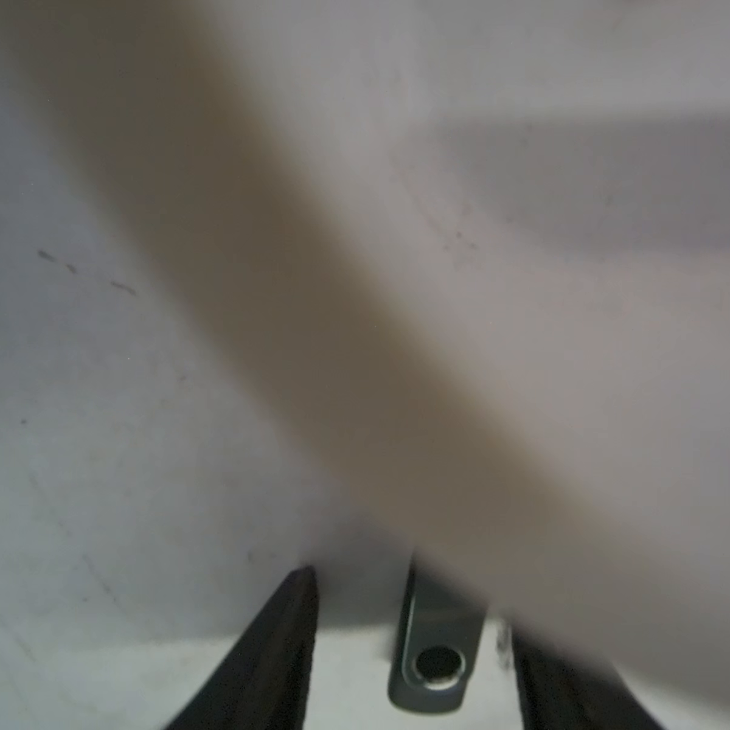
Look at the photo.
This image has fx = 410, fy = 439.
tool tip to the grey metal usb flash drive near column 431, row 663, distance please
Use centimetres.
1.6
